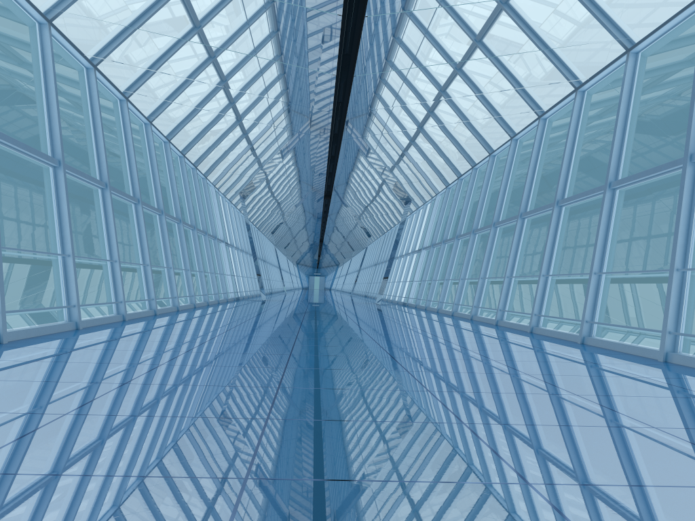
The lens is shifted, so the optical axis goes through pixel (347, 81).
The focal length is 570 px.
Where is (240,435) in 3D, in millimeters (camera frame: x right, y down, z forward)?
(-483, 1599, 2597)

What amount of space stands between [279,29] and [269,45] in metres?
0.63

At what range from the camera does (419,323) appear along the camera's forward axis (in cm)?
1151

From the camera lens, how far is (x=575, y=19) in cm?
774

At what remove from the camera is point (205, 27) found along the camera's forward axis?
308 inches

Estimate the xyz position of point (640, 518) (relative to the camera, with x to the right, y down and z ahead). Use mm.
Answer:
(903, 1349, 1773)

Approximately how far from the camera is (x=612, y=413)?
3335 mm

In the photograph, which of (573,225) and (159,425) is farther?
(573,225)

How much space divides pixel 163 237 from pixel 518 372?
424 inches

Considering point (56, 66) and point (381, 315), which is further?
point (56, 66)

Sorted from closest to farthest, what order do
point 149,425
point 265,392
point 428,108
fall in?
point 149,425, point 265,392, point 428,108

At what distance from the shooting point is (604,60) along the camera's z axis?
9.82 meters

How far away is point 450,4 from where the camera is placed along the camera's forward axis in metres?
6.62

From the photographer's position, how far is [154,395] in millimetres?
3421

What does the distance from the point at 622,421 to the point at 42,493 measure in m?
2.84

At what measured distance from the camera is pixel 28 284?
89.8 ft

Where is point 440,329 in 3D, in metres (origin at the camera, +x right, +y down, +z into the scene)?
(1.60, 4.28, 9.93)

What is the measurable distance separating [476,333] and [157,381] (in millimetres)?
6643

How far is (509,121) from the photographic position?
43.3 ft

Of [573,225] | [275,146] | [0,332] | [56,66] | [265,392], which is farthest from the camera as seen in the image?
[56,66]

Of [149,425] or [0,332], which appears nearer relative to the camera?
[149,425]

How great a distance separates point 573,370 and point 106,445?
169 inches

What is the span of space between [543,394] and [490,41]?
4.94 m
